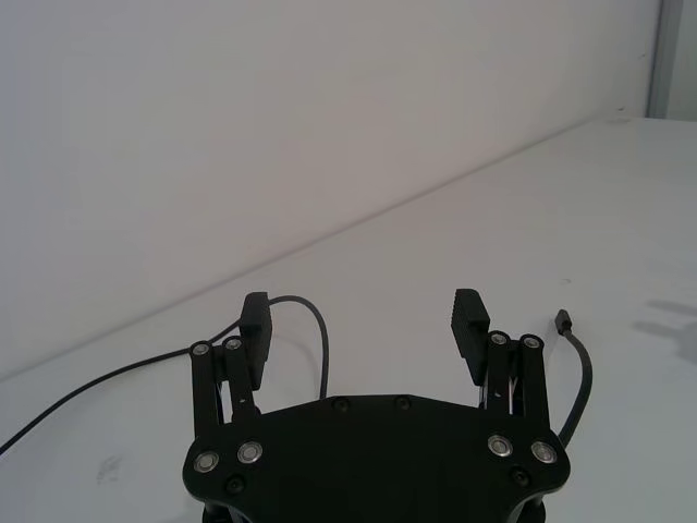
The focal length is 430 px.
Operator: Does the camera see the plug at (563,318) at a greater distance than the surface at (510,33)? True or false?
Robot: False
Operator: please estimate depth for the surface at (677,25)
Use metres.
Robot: 0.792 m
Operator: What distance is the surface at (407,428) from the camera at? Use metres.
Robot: 0.107 m
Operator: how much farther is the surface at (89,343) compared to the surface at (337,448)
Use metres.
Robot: 0.384 m
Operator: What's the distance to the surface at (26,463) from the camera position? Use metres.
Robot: 0.350 m
